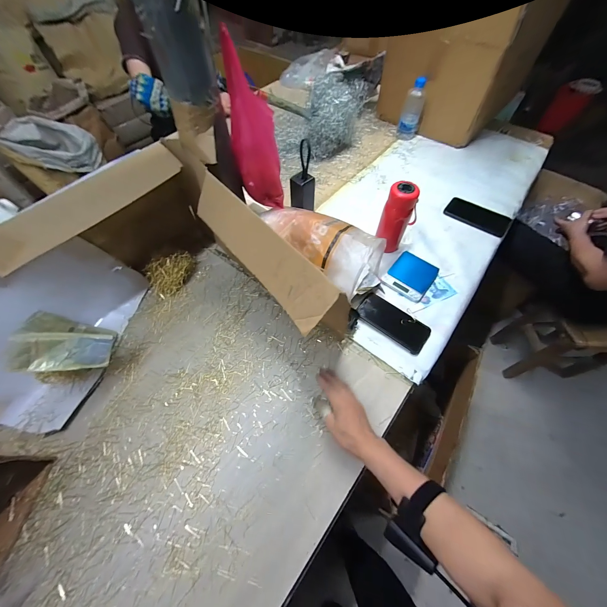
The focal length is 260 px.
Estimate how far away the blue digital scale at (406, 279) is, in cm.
66.8
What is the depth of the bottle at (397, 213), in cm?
66.4
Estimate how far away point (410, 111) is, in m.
0.94
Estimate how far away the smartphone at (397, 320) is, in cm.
60.7
